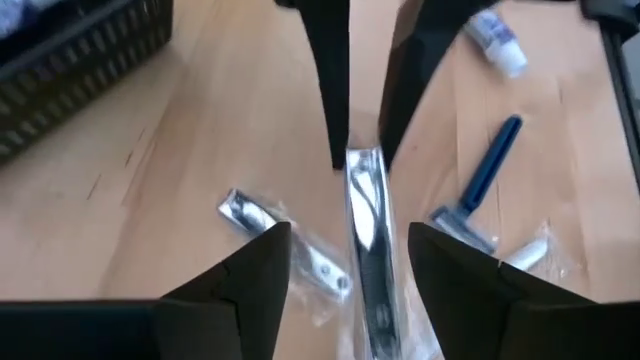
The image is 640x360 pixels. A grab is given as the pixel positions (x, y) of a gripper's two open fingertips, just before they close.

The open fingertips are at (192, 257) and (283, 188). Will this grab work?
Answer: No

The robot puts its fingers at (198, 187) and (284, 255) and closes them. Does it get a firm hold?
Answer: Yes

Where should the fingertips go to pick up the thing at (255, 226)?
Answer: [[213, 168], [277, 261]]

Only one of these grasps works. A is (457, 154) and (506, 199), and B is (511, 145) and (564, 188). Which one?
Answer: A

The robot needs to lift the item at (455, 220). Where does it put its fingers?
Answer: [[462, 157], [502, 194]]

